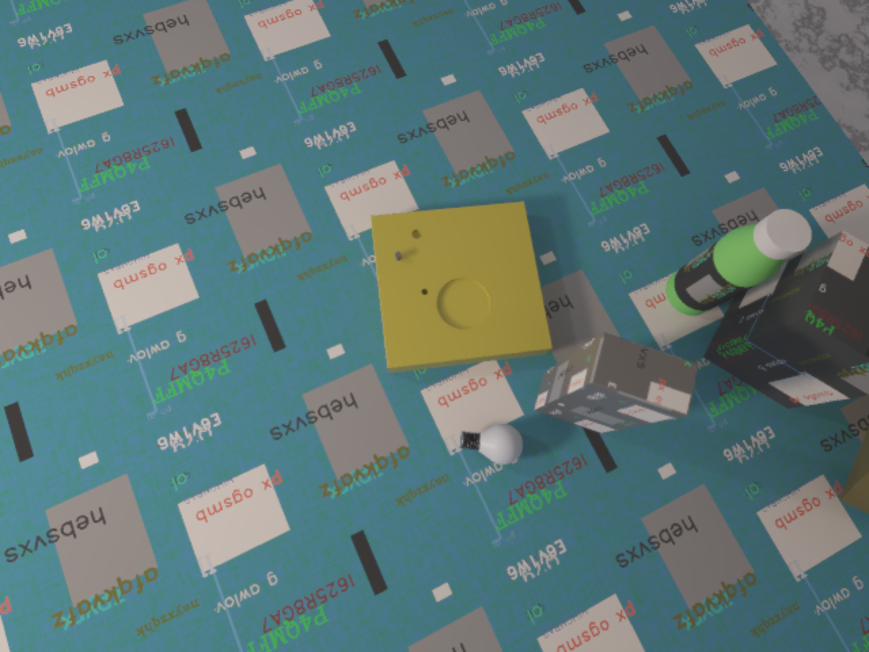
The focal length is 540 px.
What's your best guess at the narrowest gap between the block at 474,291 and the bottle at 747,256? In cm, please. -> approximately 11.4 cm
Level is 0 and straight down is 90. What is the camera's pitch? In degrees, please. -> approximately 74°
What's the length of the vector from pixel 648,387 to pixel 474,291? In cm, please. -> approximately 17.1 cm
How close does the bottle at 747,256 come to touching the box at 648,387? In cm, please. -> approximately 9.8 cm
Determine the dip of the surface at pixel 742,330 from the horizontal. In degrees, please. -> approximately 90°
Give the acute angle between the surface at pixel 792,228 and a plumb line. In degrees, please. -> approximately 90°
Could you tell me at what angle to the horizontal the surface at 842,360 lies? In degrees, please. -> approximately 90°
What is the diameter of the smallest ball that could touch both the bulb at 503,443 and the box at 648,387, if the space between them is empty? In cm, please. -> approximately 2.4 cm
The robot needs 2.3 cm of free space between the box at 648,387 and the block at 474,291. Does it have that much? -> no
